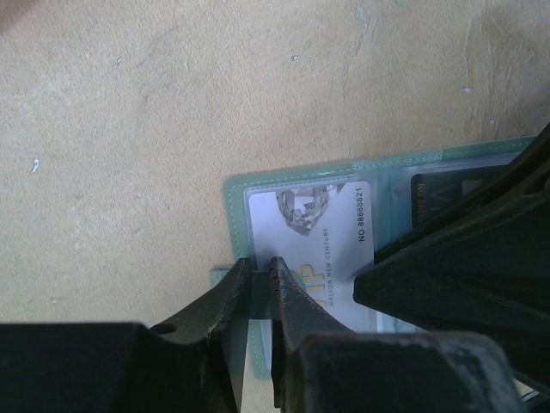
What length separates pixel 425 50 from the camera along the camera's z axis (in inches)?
5.68

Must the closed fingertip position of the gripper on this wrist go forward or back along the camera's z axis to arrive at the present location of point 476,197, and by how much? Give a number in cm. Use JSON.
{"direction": "back", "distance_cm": 1.9}

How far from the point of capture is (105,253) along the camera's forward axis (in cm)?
14.9

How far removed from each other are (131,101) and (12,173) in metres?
0.058

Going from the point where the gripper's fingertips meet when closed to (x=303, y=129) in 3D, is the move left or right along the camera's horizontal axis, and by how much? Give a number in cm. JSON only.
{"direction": "right", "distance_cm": 1.9}

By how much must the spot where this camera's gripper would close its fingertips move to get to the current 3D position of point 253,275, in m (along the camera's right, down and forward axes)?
(-0.004, 0.005, 0.004)

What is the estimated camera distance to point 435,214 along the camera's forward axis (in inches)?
5.68

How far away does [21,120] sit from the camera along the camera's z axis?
13.3 centimetres

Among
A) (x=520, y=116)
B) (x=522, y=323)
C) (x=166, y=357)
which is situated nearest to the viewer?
(x=166, y=357)

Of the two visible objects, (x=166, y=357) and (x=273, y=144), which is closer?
(x=166, y=357)

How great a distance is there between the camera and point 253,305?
156 mm

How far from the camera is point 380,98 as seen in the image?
0.147m

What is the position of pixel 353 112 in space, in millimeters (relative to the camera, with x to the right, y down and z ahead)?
(33, -43, 147)

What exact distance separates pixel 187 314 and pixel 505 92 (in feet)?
0.544

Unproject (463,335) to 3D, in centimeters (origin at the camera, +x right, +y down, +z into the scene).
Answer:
(1.8, 1.3, 3.3)

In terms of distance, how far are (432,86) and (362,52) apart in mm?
36

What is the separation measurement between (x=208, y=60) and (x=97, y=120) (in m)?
0.052

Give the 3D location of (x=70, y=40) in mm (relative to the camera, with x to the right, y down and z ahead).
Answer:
(-81, -65, 128)

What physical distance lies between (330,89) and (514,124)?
0.091 m

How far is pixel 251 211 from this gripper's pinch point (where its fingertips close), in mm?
25

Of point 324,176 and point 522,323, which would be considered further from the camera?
point 324,176

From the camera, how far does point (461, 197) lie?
137 mm

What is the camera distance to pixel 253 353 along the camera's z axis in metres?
0.168

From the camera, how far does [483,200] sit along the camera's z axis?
0.126 metres

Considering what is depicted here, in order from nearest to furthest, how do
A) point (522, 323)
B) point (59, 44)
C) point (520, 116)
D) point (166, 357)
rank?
1. point (166, 357)
2. point (522, 323)
3. point (59, 44)
4. point (520, 116)
